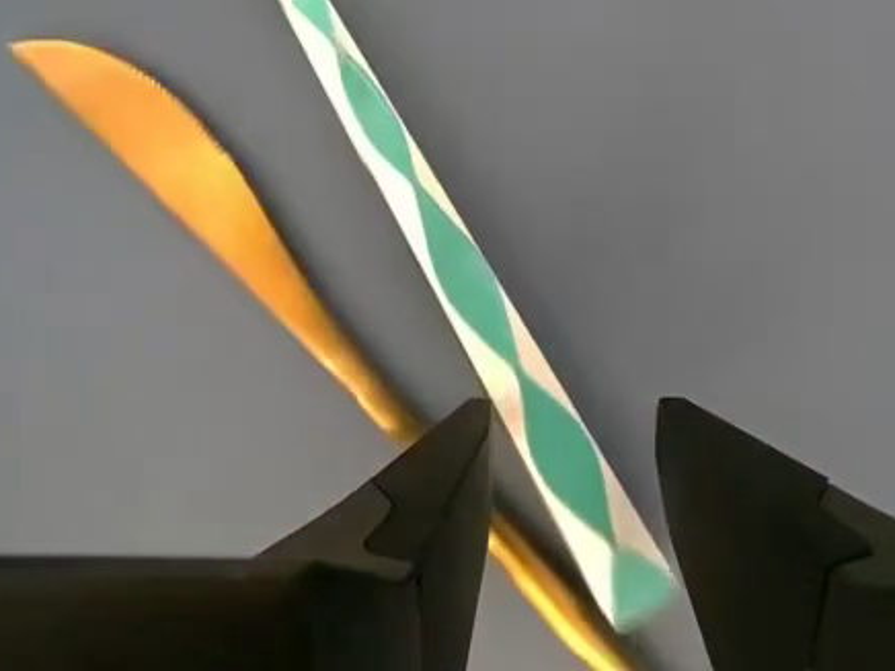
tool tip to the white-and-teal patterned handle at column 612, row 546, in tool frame 0.7 cm right, 1.8 cm down and 0.8 cm back to get there.
